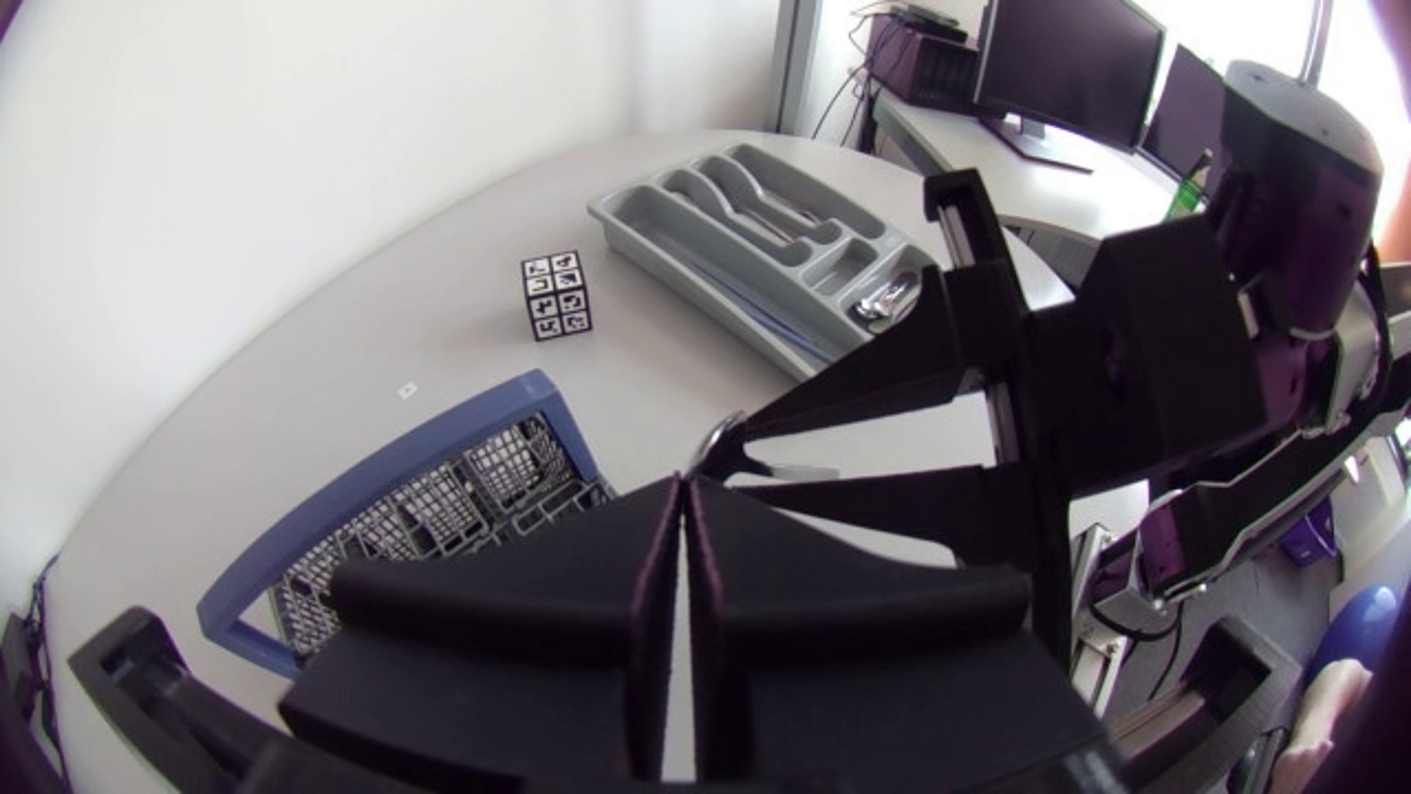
Operator: width of the black-and-white marker cube (cm)? Just the number.
Robot: 5.7
